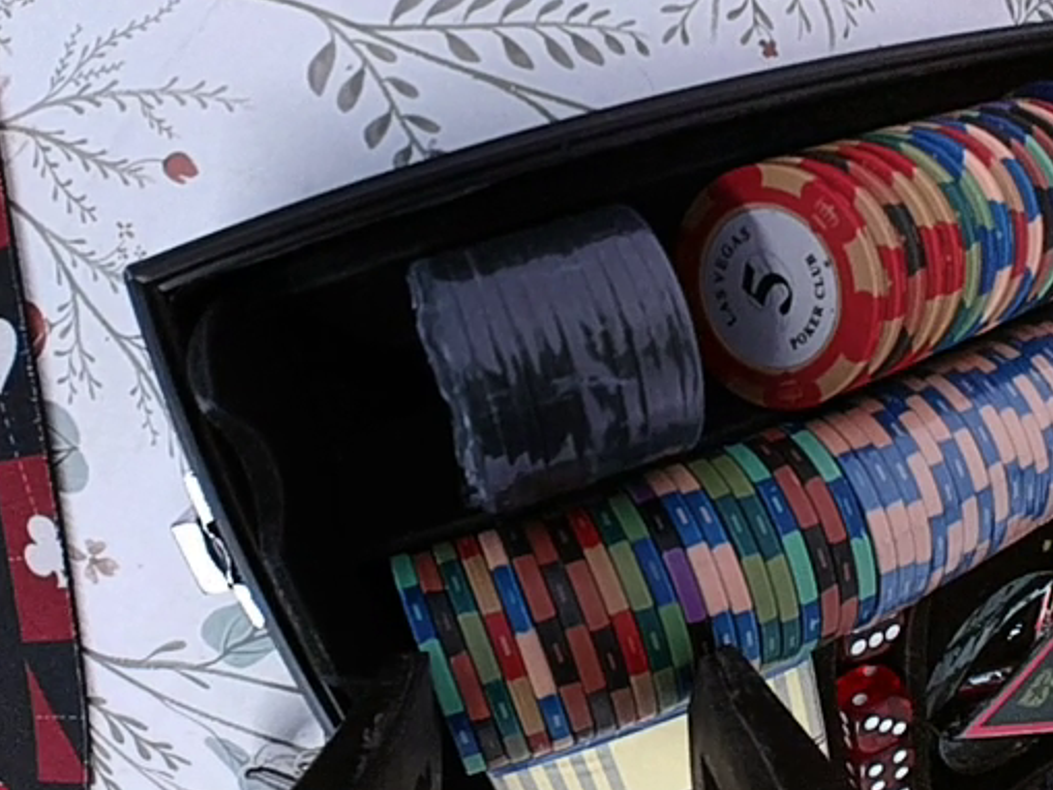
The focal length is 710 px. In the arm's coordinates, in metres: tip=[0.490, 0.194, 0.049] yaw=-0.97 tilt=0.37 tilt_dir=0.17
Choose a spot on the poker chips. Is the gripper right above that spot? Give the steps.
Poker chips: pixel (822, 511)
Spot straight below the gripper: (564, 682)
Offset right in the image ≈ 0.039 m
Offset up in the image ≈ 0.023 m
Image right, in the arm's axes = (cos(yaw), sin(yaw)) = (cos(-0.97), sin(-0.97)) = (0.565, -0.825)
Image up, in the arm's axes = (-sin(yaw), cos(yaw)) = (0.825, 0.565)
Move = offset right * image right + offset up * image up = 0.039 * (0.565, -0.825) + 0.023 * (0.825, 0.565) = (0.041, -0.019) m
Goal = tip + move = (0.490, 0.194) + (0.041, -0.019) = (0.531, 0.175) m
Distance to move = sqrt(0.041^2 + (-0.019)^2) = 0.045 m
Lined up (within 0.02 m)? 0.045 >= 0.02, so no
